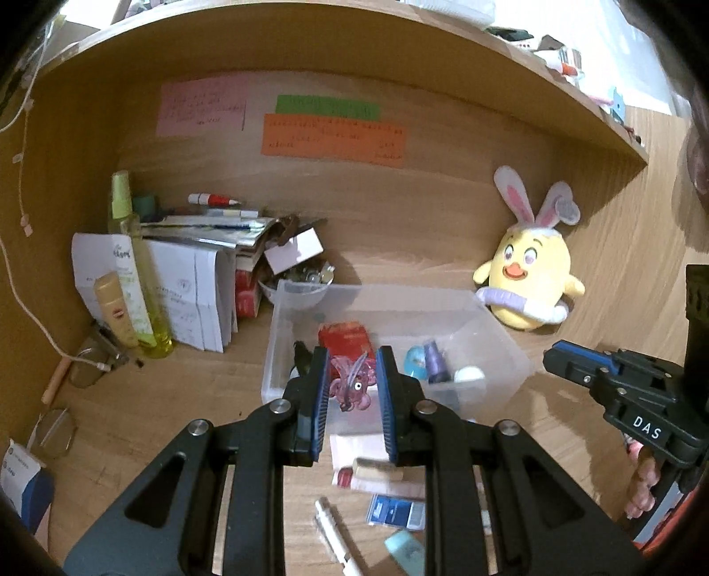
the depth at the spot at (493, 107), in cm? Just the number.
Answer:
32.4
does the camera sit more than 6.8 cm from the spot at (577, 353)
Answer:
Yes.
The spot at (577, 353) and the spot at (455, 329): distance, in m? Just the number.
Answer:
0.245
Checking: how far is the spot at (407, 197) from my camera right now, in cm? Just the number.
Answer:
40.7
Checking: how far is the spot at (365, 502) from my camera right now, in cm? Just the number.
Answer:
17.1
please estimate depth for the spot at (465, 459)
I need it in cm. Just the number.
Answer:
5.4
